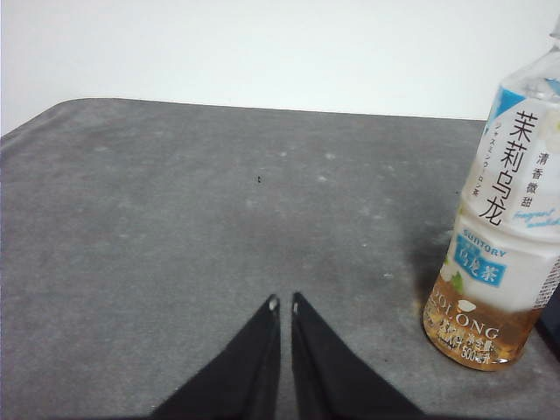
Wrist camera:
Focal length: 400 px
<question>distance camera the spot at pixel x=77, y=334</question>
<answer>26.9 centimetres.</answer>
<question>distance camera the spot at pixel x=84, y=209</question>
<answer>39.9 centimetres.</answer>
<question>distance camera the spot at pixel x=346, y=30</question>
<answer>64.9 centimetres.</answer>
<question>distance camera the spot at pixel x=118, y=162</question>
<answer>49.5 centimetres.</answer>
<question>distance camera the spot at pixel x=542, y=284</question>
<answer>21.6 centimetres.</answer>
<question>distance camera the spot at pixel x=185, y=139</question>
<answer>57.1 centimetres.</answer>
